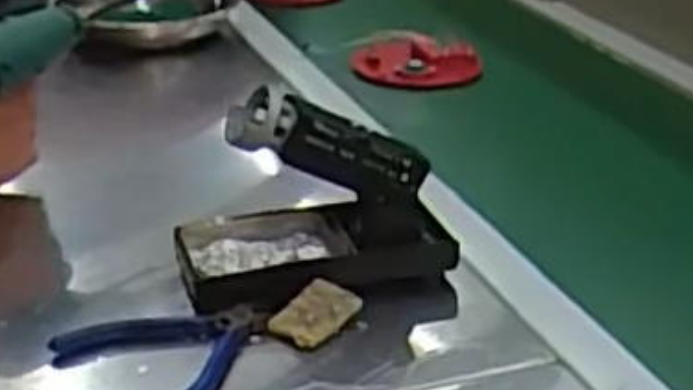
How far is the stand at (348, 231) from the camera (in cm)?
70.1
